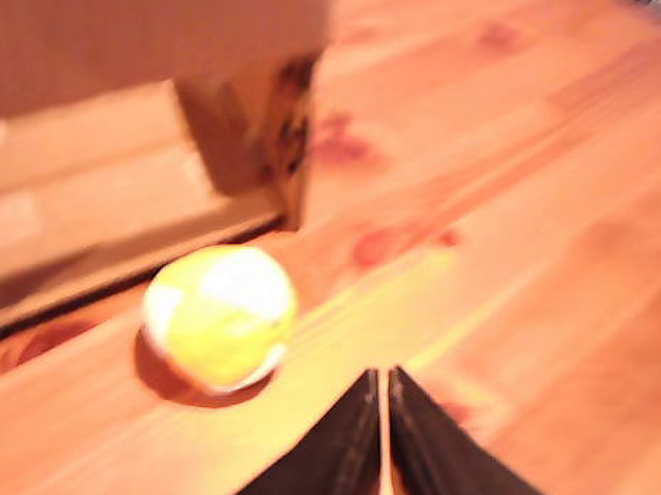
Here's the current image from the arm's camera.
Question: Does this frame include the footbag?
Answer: Yes.

